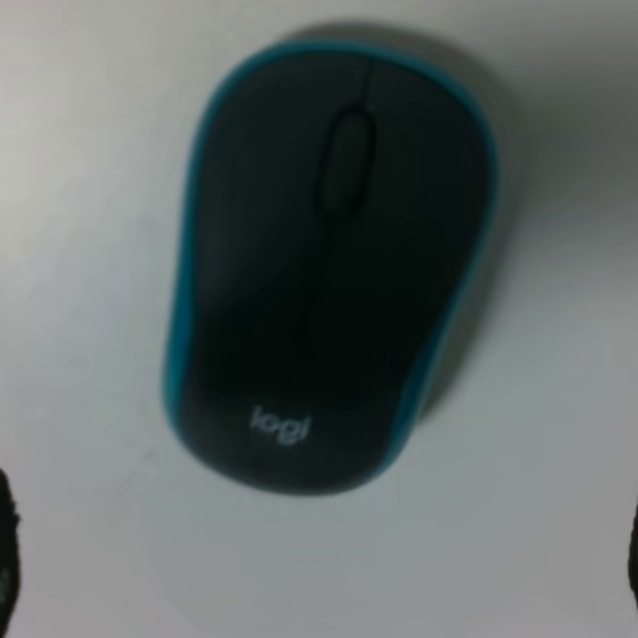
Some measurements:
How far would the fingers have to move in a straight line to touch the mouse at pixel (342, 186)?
6.1 cm

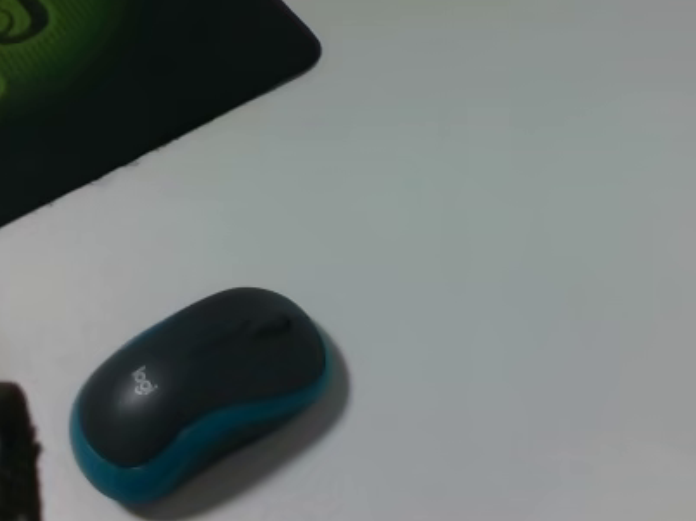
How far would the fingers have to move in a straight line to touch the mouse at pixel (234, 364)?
26.8 cm

